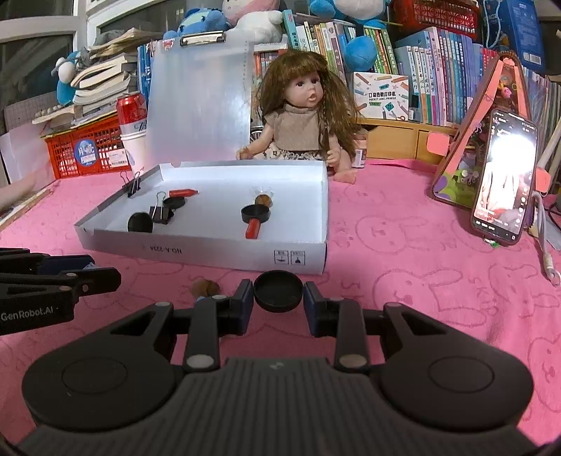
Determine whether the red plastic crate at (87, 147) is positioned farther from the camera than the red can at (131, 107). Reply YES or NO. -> YES.
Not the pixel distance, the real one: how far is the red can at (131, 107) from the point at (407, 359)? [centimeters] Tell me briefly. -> Straight line: 56 centimetres.
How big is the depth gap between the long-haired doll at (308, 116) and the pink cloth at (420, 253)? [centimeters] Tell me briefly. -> Around 17 centimetres, I think.
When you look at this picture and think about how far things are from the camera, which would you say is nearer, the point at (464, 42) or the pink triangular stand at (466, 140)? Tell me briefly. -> The pink triangular stand at (466, 140).
